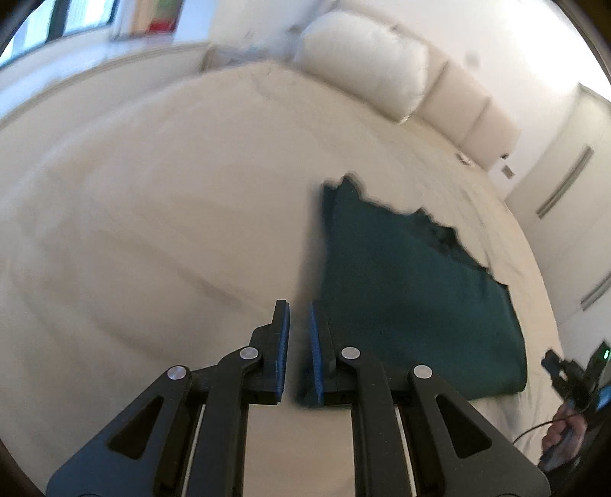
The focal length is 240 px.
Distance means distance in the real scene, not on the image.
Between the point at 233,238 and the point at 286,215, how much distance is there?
0.069 m

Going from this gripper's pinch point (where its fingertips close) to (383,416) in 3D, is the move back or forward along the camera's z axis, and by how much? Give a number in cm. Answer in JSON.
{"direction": "back", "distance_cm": 8.3}

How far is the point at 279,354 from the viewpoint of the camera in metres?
0.076

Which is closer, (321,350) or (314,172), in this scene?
(321,350)

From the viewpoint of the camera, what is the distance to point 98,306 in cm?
11.8

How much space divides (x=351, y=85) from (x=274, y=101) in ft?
1.849

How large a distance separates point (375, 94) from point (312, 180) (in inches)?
30.63

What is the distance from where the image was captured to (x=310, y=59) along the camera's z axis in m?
0.728

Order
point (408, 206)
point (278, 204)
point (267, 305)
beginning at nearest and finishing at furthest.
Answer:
point (267, 305) → point (278, 204) → point (408, 206)

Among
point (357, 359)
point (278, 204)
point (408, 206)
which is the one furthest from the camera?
point (408, 206)

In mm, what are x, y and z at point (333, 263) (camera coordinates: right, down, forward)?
(34, 14, 228)

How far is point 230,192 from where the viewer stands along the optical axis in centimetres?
23.6

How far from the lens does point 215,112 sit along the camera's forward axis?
1.041ft

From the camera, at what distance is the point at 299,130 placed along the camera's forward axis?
0.383 metres

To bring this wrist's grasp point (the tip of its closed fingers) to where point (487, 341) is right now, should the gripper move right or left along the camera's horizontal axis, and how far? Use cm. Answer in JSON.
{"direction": "right", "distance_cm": 26.3}

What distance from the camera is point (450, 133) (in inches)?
61.97

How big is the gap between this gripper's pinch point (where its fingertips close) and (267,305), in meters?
0.057

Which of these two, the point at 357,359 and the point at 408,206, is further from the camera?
the point at 408,206

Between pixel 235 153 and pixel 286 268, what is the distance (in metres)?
0.166

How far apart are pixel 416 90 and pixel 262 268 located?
0.991 m

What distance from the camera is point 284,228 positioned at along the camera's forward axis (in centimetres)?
24.0

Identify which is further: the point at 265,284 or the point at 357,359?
the point at 265,284

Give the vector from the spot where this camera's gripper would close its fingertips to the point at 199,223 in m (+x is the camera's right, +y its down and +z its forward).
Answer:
(-0.087, -0.057, 0.067)

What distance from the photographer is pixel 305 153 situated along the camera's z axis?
0.341 meters

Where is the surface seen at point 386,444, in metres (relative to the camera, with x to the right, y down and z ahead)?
(0.020, 0.045, 0.038)

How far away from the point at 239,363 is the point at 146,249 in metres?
0.141

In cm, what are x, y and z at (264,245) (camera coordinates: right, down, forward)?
(-3.1, -0.3, 21.7)
